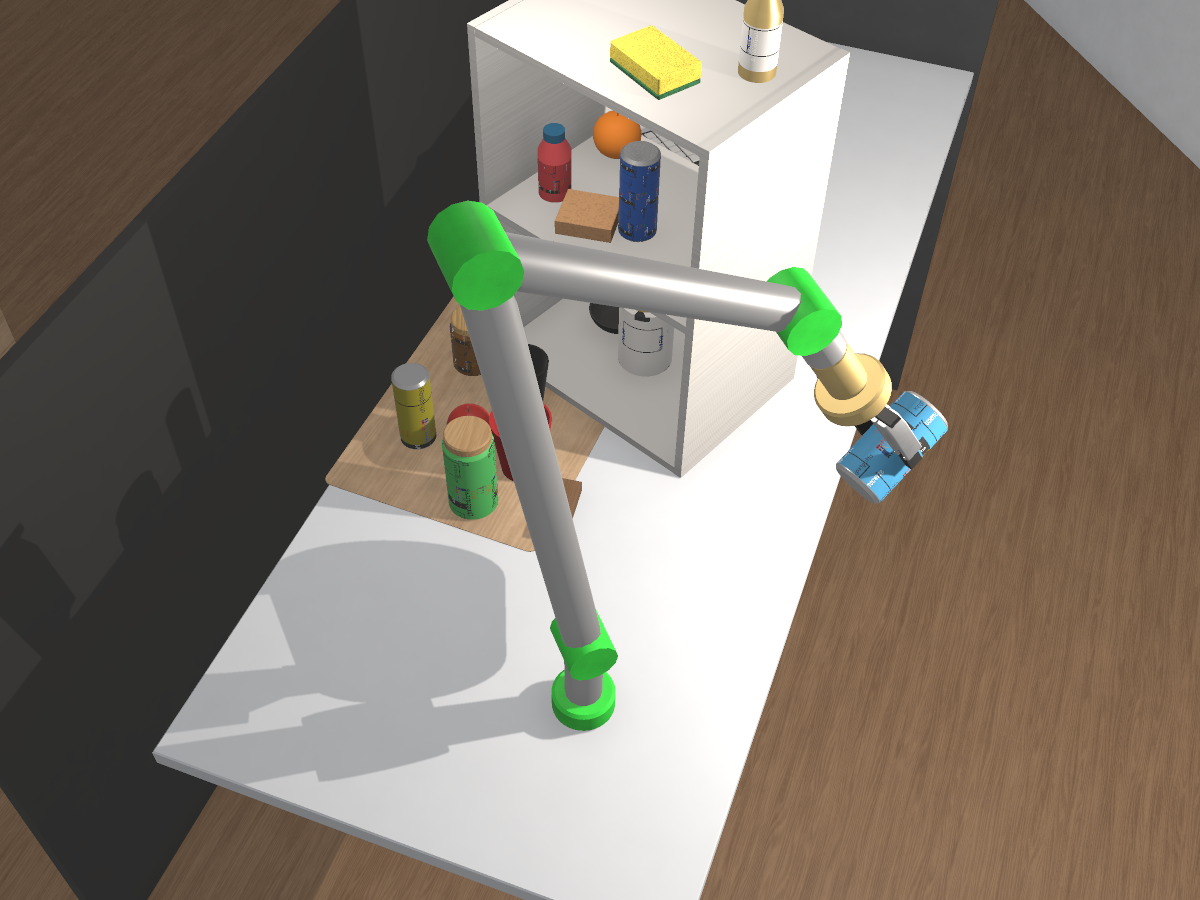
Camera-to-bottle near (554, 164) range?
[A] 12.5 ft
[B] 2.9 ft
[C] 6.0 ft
[C] 6.0 ft

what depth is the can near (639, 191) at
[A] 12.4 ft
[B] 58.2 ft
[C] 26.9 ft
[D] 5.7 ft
[D] 5.7 ft

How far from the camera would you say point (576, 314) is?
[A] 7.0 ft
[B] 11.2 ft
[A] 7.0 ft

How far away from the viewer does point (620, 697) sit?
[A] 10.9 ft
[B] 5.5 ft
[B] 5.5 ft

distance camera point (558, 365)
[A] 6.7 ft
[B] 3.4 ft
[A] 6.7 ft

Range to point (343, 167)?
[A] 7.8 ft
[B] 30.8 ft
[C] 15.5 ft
[A] 7.8 ft

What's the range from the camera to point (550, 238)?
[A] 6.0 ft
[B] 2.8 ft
[A] 6.0 ft

